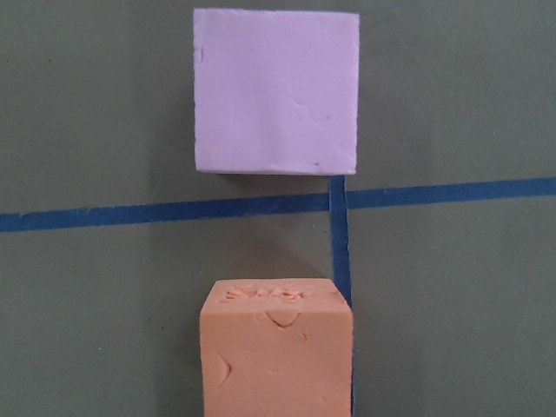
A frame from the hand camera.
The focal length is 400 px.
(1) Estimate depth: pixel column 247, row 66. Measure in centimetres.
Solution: It's roughly 15.2 centimetres from the lens.
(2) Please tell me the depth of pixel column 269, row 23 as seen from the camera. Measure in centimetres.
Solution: I'd say 15.1 centimetres.
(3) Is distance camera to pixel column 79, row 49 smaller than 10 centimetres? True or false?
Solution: False.
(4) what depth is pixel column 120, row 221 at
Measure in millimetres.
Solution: The camera is 211 millimetres from pixel column 120, row 221.
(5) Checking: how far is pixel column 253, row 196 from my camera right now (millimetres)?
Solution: Looks like 214 millimetres.
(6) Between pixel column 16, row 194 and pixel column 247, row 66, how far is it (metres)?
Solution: About 0.143 metres, straight-line.
